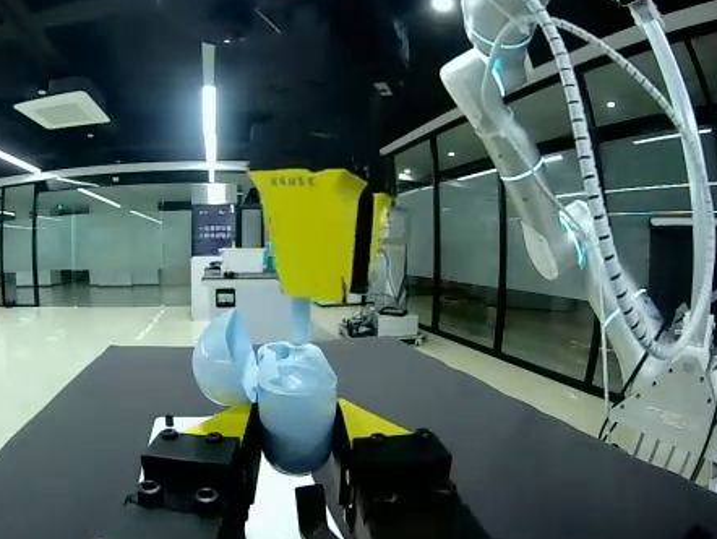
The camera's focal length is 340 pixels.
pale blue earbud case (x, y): 299,406
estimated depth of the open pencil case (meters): no open pencil case in view
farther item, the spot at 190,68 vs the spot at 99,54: spot at 190,68
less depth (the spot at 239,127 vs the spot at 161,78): spot at 161,78
